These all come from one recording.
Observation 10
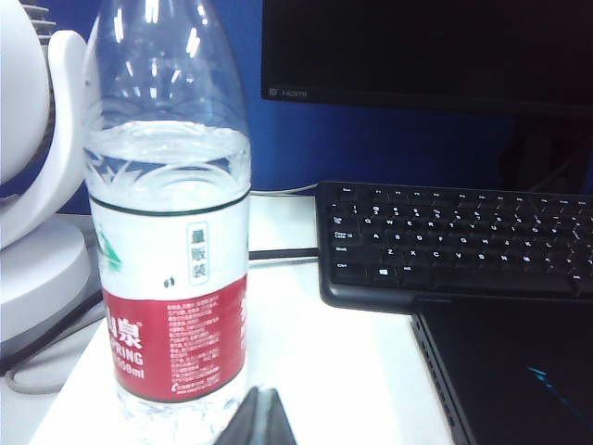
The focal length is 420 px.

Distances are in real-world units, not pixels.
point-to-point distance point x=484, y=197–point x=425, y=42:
6.4 inches.
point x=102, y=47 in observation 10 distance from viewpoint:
5.7 inches.
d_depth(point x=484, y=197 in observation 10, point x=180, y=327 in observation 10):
9.6 inches.
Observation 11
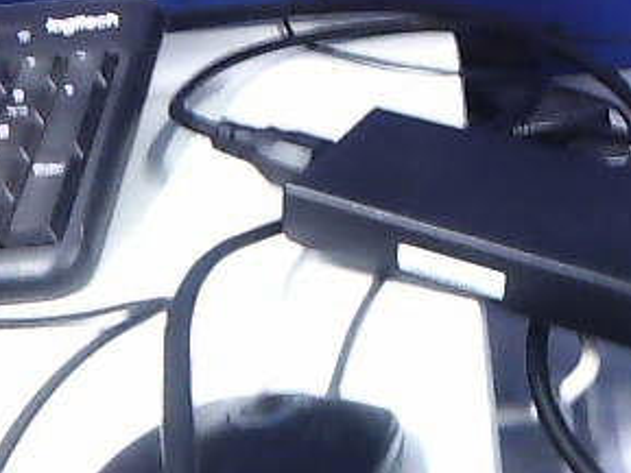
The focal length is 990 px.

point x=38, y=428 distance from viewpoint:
11.0 inches.
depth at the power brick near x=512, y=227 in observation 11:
11.9 inches.
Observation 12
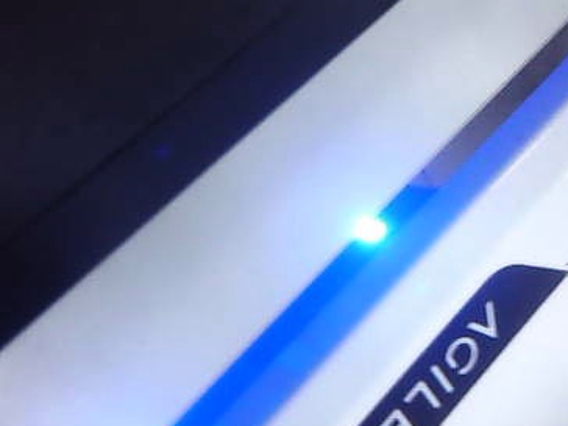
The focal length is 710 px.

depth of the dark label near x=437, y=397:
9.9 inches.
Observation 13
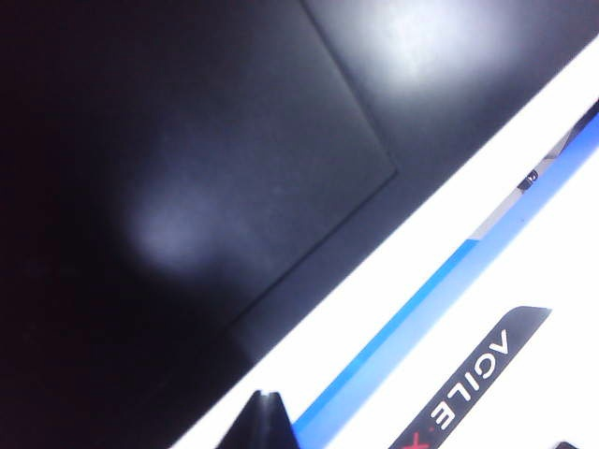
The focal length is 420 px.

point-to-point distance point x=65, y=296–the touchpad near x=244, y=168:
1.6 inches.
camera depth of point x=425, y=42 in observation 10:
13.5 inches.
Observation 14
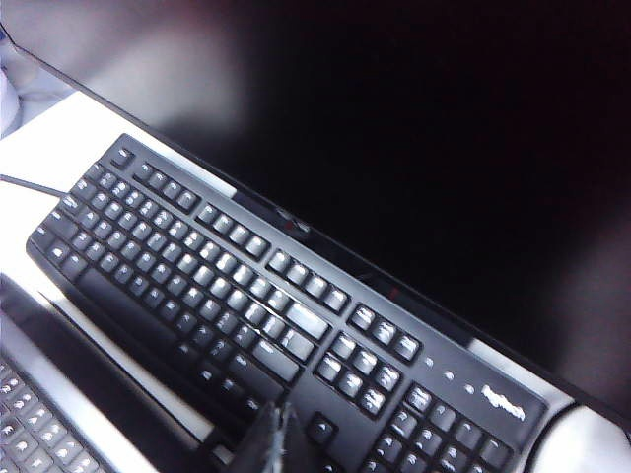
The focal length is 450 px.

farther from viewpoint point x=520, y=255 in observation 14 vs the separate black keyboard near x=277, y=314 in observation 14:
The separate black keyboard near x=277, y=314 in observation 14.
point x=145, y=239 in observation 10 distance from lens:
6.1 inches.
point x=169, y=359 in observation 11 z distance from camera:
9.0 inches.
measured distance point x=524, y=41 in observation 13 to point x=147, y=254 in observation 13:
4.2 inches.
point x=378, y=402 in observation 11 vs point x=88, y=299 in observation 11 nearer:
Point x=378, y=402 in observation 11.
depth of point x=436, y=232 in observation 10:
14.5 inches.
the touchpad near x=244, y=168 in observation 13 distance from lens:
3.3 inches.
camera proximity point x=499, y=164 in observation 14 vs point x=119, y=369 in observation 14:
Point x=499, y=164 in observation 14.
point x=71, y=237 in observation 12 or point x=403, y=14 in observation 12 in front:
Point x=71, y=237 in observation 12.
